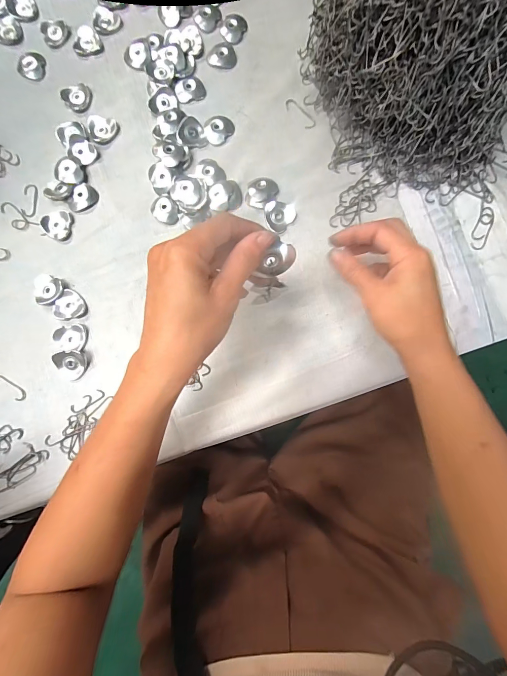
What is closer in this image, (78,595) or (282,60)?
(78,595)

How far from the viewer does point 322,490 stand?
439 millimetres

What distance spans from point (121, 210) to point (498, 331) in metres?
0.46

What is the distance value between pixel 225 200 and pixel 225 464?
0.35m

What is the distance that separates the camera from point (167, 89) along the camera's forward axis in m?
0.40

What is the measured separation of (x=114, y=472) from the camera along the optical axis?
22.0 cm

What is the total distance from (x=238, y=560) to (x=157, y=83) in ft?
1.89

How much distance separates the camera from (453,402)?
0.24 metres

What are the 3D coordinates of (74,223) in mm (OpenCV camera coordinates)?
(-215, -138, 391)

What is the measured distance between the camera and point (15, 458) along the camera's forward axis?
0.36m

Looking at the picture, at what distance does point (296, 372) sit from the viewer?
0.36m

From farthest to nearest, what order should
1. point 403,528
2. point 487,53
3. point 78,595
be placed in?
1. point 403,528
2. point 487,53
3. point 78,595

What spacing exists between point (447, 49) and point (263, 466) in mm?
528

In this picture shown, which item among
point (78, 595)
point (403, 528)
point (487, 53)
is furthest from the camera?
point (403, 528)

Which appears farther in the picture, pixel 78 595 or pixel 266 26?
pixel 266 26

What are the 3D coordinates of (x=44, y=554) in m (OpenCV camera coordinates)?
(-0.148, 0.153, 0.230)

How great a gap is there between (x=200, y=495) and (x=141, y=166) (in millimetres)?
423

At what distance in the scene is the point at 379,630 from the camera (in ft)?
1.01

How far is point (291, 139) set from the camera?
401 millimetres

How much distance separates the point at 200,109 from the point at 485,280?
0.40m

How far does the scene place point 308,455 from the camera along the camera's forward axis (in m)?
0.47

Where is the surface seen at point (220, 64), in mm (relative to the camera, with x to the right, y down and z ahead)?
(-42, -346, 412)
